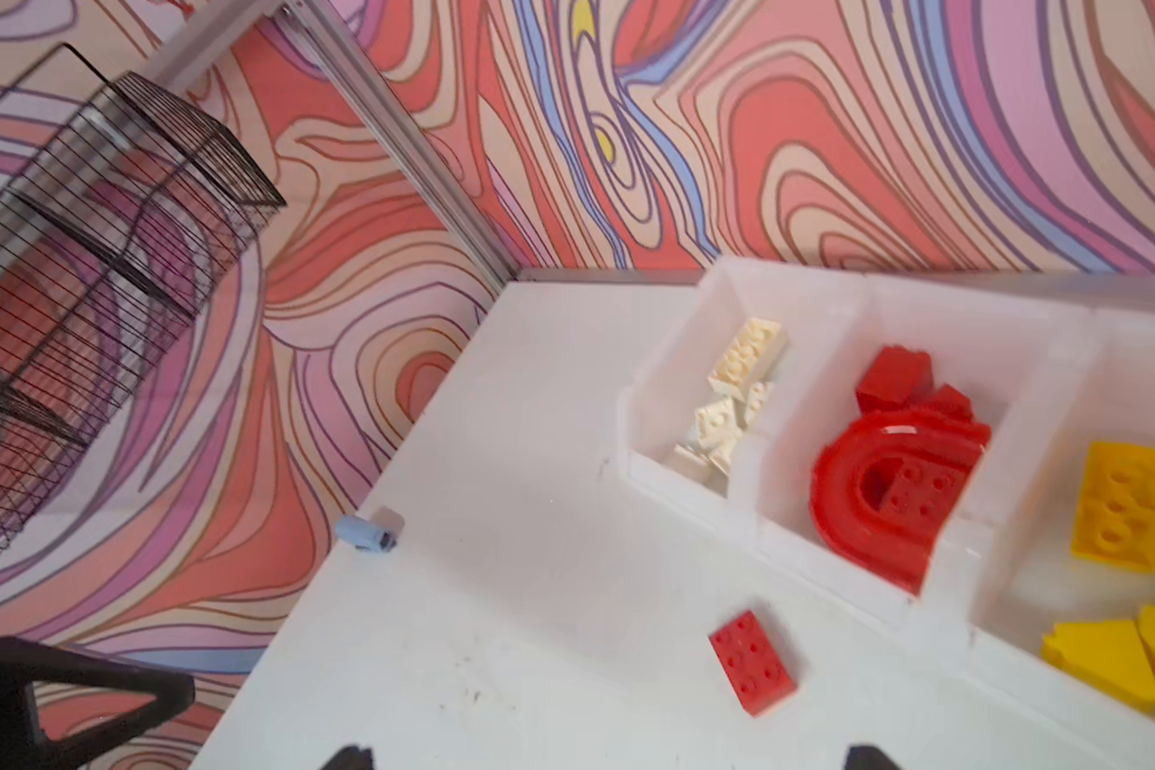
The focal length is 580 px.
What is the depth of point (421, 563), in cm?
58.3
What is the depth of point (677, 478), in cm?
42.0
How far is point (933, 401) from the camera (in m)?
0.366
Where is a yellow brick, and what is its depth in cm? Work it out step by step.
Pixel: (1126, 472)
Endpoints: (1112, 564), (1132, 445)
Span in the image = sqrt((1132 - 1112)^2 + (564 - 445)^2) = 121 px
True span: about 6.2 cm
Distance = focal length * true span / span in the image = 580 * 6.2 / 121 = 29.7 cm
